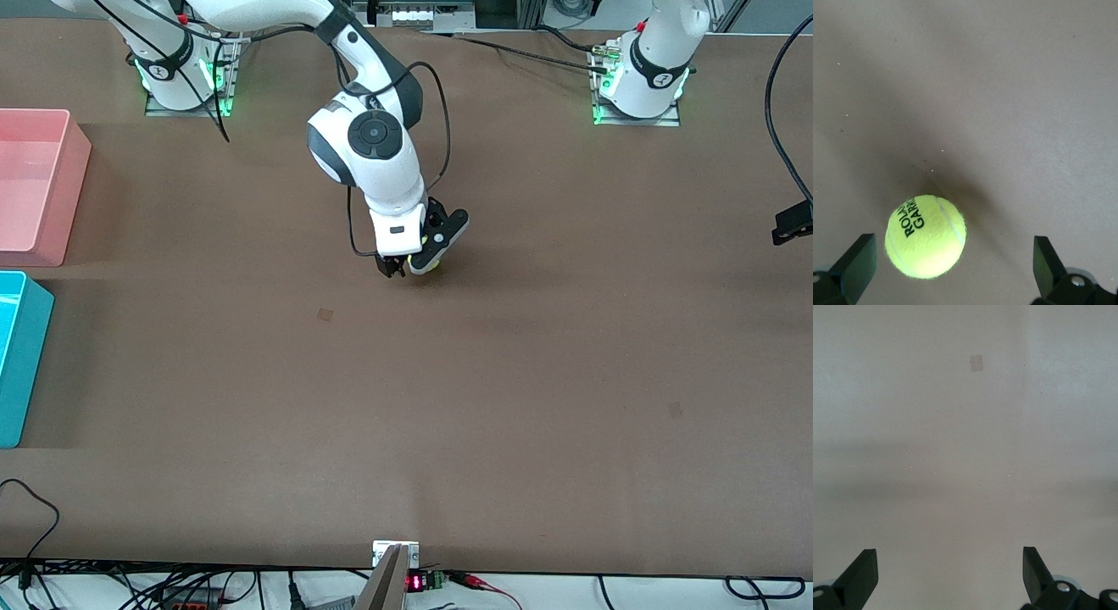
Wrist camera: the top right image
[request] Is the breadth of the tennis ball at [925, 236] smaller than 40 millimeters? (yes/no)
[reply] No
[request] How far is the tennis ball at [925, 236] from where the picture was taken in mm?
[reply] 199
